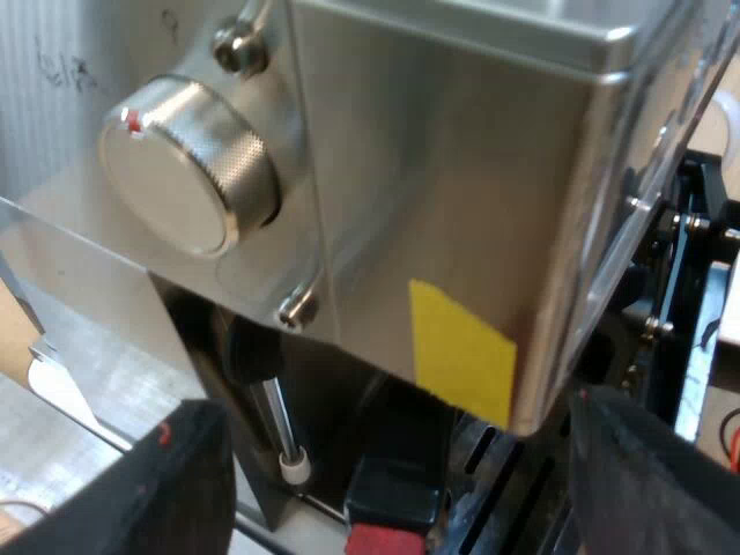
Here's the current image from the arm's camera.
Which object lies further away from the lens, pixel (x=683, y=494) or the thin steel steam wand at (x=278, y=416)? thin steel steam wand at (x=278, y=416)
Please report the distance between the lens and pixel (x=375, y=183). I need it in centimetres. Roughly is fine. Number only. 14
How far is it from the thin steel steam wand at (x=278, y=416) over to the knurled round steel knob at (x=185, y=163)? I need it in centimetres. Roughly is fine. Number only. 15
